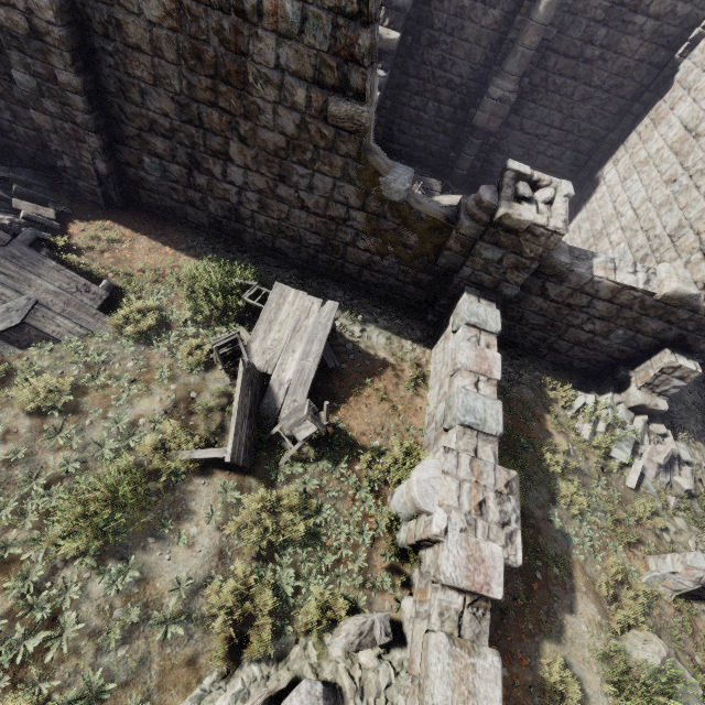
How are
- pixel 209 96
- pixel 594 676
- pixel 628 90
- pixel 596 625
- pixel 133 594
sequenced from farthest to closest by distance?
pixel 628 90
pixel 209 96
pixel 596 625
pixel 594 676
pixel 133 594

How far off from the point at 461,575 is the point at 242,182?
26.7 feet

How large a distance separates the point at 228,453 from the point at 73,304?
4136 mm

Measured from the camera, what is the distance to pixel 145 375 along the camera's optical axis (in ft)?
20.7

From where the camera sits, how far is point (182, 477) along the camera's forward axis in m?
5.41

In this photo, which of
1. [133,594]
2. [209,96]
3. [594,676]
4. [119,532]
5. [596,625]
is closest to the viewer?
[133,594]

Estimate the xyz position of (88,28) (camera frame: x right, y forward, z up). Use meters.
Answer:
(-4.53, 6.05, 5.57)

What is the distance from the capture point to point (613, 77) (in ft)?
38.7

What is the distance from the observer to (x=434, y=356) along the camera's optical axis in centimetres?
825

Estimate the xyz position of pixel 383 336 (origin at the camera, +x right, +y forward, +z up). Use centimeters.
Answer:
(76, 848, 38)

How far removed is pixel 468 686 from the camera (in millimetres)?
3863

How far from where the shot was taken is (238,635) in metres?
4.54

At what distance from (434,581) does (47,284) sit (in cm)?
793

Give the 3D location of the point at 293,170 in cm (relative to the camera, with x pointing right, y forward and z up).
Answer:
(-120, 716, 370)

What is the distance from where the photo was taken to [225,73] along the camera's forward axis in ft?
20.0

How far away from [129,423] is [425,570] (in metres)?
5.12

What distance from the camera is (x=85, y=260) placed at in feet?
24.5

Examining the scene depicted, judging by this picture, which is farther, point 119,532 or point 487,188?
point 487,188

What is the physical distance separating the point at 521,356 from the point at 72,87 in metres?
11.3

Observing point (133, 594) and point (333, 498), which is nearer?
point (133, 594)

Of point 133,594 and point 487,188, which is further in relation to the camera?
point 487,188

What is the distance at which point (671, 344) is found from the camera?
816 centimetres

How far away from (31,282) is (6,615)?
5.02 meters
